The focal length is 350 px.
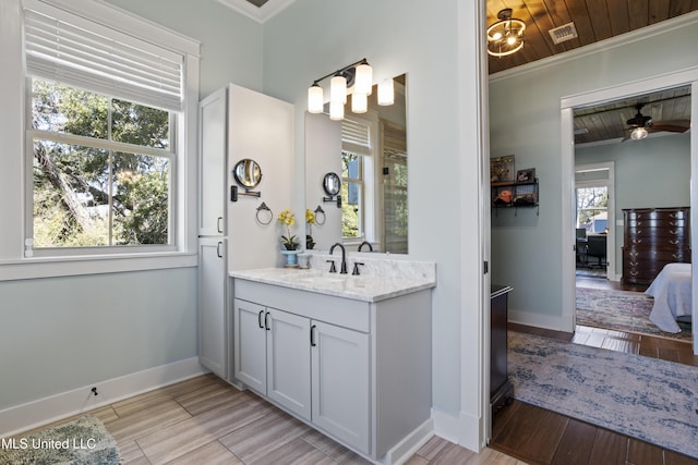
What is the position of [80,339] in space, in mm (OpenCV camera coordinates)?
(-1683, 669, 2207)

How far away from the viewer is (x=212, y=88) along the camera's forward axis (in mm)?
2832

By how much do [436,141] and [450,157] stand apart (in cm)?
14

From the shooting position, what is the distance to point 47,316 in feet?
6.86

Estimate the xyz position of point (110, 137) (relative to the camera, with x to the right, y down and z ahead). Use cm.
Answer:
(-161, -64, 239)

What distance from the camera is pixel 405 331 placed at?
1.78 m

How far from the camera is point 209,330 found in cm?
260

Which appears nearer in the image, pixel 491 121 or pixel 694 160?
pixel 694 160

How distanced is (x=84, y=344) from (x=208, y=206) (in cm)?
117

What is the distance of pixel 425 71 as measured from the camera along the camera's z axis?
6.64 ft

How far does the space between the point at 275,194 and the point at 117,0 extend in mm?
1619

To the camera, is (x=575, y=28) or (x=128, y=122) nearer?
(x=128, y=122)

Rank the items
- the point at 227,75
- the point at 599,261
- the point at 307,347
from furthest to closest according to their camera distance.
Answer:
the point at 599,261 > the point at 227,75 > the point at 307,347

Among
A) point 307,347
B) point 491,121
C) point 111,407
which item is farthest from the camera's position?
point 491,121

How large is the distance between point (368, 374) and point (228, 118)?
1903mm

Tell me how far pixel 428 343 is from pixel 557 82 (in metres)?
3.47

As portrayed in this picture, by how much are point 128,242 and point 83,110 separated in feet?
2.95

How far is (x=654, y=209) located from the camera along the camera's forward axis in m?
6.29

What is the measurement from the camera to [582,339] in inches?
140

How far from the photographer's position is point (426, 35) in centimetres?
202

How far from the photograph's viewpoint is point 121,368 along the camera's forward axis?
238cm

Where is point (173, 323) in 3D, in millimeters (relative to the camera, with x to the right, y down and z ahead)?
(-1303, 682, 2625)

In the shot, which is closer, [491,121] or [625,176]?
[491,121]
